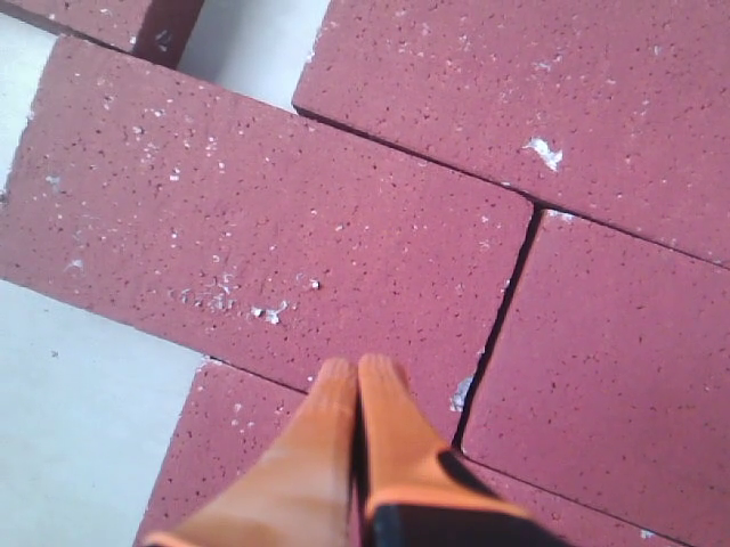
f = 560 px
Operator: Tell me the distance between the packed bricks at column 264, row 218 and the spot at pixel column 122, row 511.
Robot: 19.0 cm.
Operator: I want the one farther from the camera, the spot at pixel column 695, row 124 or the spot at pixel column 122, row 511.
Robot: The spot at pixel column 122, row 511.
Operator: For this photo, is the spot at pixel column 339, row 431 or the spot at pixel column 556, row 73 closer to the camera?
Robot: The spot at pixel column 339, row 431.
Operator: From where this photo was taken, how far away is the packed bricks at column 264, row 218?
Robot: 26.1 cm.
